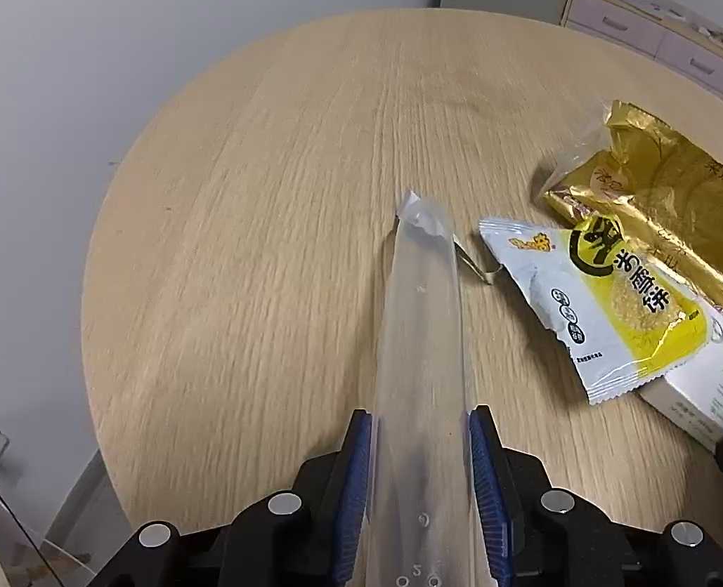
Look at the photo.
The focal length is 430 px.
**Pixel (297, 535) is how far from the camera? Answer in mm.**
71 mm.

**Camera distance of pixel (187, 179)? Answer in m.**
0.241 m.

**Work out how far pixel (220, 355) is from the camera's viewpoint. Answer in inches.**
6.6 in.

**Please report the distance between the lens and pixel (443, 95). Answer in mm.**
315 mm.

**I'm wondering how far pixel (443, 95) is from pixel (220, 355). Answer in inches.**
10.4 in.

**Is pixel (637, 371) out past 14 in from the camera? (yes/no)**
No.

